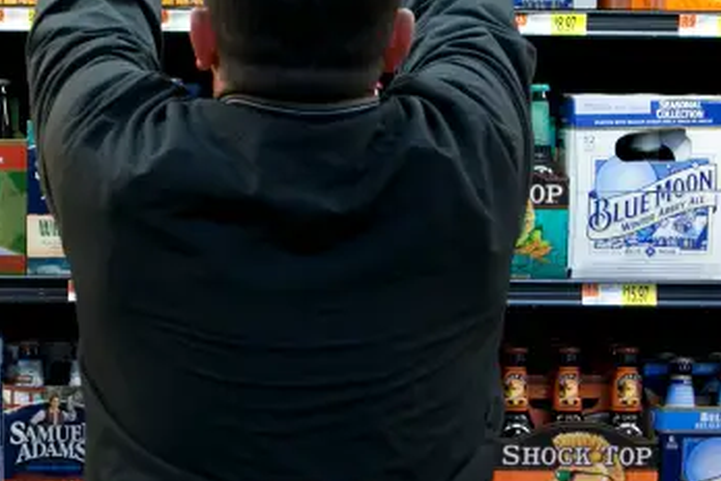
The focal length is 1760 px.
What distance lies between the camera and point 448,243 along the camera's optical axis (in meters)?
1.76

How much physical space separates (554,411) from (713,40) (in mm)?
986

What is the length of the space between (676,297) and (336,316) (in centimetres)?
177

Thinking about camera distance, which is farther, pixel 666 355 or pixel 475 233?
pixel 666 355

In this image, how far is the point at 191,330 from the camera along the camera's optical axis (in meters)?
1.73

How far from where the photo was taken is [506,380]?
3.47m

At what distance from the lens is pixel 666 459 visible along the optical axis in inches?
135

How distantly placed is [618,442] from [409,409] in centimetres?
172

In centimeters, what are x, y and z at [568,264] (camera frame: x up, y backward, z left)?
(-5, -339, -40)

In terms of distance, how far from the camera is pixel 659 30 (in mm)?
3313

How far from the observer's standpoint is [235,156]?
5.63ft

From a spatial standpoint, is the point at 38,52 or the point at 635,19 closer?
the point at 38,52

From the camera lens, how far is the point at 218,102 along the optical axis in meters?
1.78

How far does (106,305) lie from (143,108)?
201 mm

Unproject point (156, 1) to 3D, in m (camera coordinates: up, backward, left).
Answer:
(0.27, -1.98, 0.23)

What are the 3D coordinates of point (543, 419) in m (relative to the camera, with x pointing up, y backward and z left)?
(-0.36, -3.53, -0.37)

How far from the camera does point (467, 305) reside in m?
1.80

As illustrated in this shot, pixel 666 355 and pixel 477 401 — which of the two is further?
pixel 666 355

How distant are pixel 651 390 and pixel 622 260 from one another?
33 centimetres

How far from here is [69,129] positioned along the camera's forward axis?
1778mm

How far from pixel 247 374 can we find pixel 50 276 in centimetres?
163
